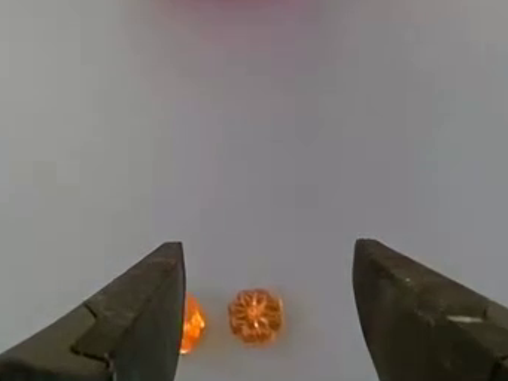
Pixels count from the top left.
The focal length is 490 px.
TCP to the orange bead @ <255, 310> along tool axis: 7.5 centimeters
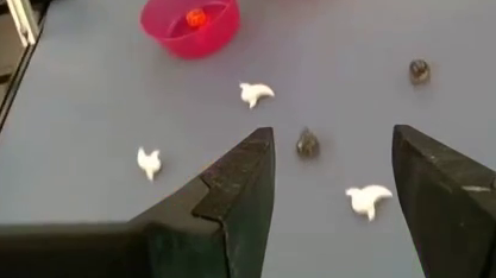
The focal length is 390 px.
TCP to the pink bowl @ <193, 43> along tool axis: 32.3 centimeters
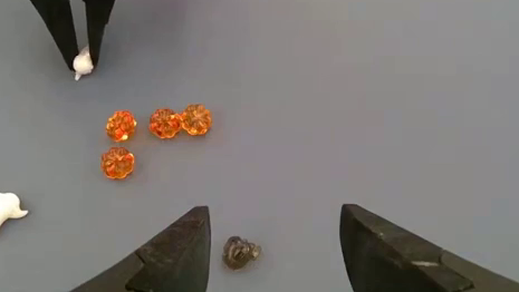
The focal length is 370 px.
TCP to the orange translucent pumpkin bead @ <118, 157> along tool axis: 14.5 centimeters
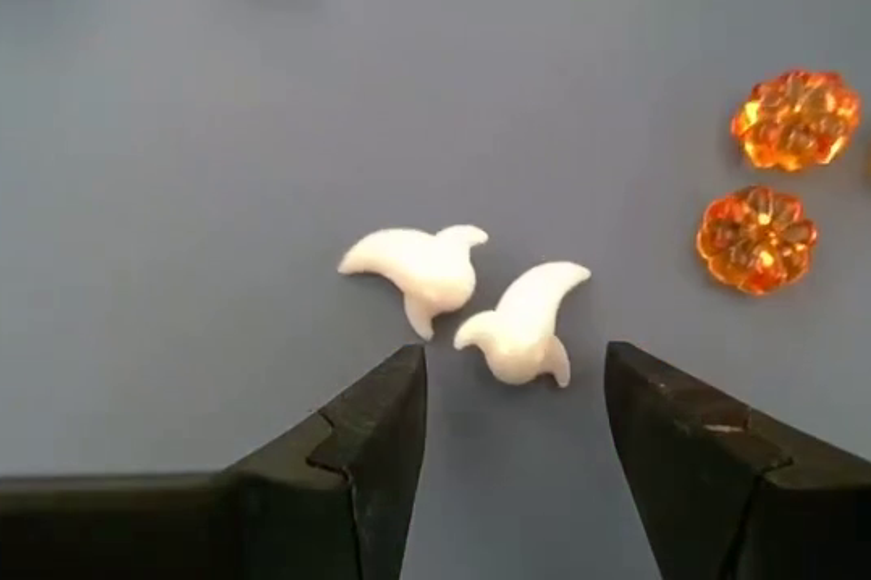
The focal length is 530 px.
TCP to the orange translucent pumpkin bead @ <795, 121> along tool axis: 2.4 centimeters
